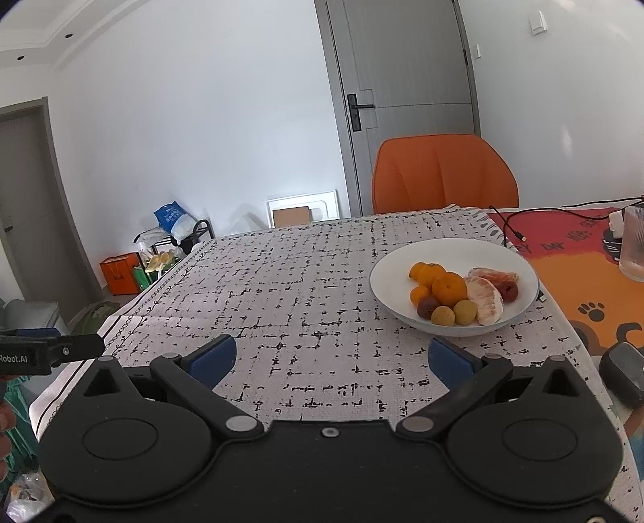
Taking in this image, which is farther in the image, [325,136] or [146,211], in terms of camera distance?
[146,211]

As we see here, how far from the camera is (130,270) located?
2092mm

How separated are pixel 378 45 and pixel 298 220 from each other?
1225 mm

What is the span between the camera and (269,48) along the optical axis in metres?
1.47

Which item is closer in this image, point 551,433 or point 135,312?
point 551,433

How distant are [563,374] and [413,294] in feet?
0.90

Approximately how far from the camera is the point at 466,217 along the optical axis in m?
0.56

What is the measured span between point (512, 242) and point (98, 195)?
2880mm

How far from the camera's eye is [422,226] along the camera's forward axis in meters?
0.56

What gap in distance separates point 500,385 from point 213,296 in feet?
1.46

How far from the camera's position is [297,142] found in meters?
1.74

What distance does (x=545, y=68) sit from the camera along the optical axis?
715mm

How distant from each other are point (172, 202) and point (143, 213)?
0.33 metres

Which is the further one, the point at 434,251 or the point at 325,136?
the point at 325,136

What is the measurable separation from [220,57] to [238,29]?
228 millimetres

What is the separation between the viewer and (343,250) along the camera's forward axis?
527 mm

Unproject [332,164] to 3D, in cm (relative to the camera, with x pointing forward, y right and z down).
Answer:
(178.4, 0.9, -62.6)

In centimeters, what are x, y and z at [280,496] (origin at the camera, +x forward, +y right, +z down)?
(3.7, -0.8, 3.7)

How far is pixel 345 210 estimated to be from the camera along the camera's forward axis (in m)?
1.90

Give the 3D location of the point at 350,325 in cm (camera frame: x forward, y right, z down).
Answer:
(34.3, 2.3, 6.9)

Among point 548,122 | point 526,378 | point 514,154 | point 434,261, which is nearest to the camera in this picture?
point 526,378

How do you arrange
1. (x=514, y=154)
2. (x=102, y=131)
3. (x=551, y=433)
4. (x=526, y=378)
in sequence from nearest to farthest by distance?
(x=551, y=433) → (x=526, y=378) → (x=514, y=154) → (x=102, y=131)

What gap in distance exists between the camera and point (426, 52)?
1392 mm
